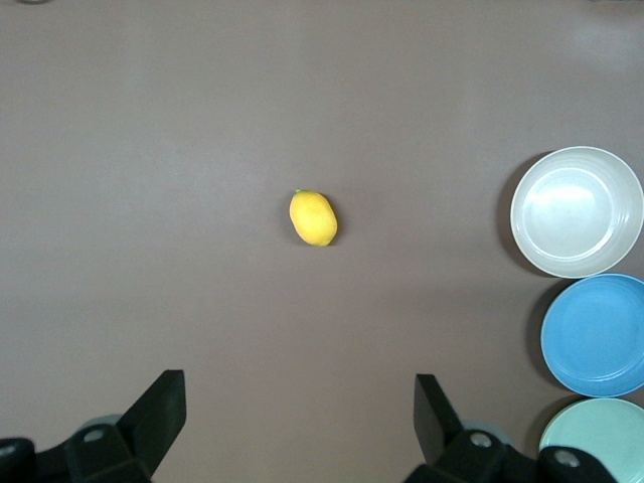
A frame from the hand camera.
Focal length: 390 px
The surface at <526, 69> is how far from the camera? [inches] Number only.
23.1

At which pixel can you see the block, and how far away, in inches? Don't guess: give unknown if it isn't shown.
unknown

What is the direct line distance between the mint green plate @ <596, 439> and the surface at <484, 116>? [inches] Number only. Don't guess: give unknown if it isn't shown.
21.6

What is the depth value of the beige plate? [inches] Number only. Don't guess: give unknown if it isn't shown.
23.5

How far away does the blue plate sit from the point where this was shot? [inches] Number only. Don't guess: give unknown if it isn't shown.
24.3

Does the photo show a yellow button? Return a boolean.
False

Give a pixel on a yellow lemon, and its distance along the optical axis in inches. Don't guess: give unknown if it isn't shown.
<313, 218>, 21.9 in

